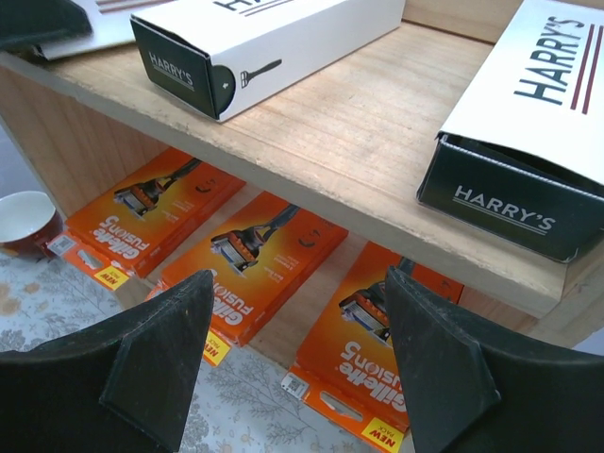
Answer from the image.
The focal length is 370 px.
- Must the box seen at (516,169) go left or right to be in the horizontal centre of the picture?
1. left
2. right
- 1
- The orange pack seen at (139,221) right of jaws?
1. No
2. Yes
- 1
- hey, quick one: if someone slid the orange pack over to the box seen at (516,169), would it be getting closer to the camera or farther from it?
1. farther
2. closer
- 2
